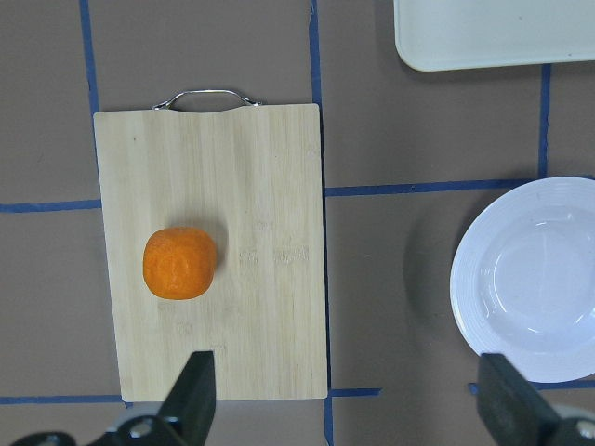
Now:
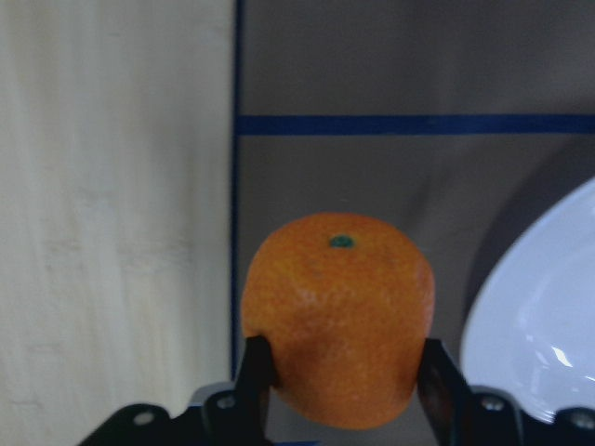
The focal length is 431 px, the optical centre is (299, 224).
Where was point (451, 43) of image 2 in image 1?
[443, 154]
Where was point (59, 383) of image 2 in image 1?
[255, 334]
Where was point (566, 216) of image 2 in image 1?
[512, 227]
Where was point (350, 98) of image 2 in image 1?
[401, 180]
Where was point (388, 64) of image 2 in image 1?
[416, 165]
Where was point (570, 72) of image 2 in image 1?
[502, 163]
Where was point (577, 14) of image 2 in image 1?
[499, 139]
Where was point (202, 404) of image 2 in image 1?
on the gripper
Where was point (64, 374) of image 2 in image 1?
[259, 329]
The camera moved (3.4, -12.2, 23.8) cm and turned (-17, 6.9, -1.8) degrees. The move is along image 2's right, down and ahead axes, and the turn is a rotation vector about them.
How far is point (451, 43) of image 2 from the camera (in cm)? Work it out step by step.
Match in image 1: (443, 154)
Lens distortion: small
With the camera's turn undone = (443, 154) rotated by (17, -6.9, 1.8) degrees = (402, 21)
Shift in x = 402 - 451 = -49 px
Pixels from centre = 402 - 299 = 103 px
Depth = (focal length * move right - pixels from centre * move ahead) / shift = (431 * 3.4 - 103 * 23.8) / (-49) = (1465.4 - 2451.4) / (-49) = -986 / (-49) = 20.1 cm
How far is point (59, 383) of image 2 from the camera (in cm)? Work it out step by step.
Match in image 1: (255, 334)
Lens distortion: small
With the camera's turn undone = (255, 334) rotated by (17, -6.9, 1.8) degrees = (202, 202)
Shift in y = 202 - 383 = -181 px
Pixels from centre = 202 - 224 = -22 px
Depth = (focal length * move down - pixels from centre * move ahead) / shift = (431 * (-12.2) - (-22) * 23.8) / (-181) = (-5258.2 - (-523.6)) / (-181) = -4734.6 / (-181) = 26.2 cm
